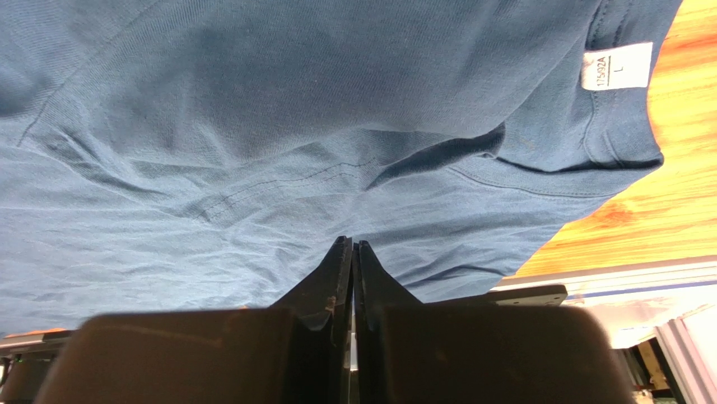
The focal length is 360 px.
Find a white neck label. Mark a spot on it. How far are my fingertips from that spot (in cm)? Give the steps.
Where the fingertips would meet: pixel (352, 242), depth ≈ 14.9 cm
White neck label: pixel (616, 68), depth ≈ 13.2 cm
Forward = object depth − fingertip depth = 13.2 − 14.9 = -1.7 cm
Right of the fingertips ≈ 9.7 cm
Down from the fingertips ≈ -6.6 cm
Distance = √(forward² + right² + down²) = √((-1.7)² + 9.7² + (-6.6)²) = 11.9 cm
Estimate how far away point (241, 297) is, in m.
0.36
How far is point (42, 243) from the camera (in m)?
0.24
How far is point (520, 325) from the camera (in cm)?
3.3
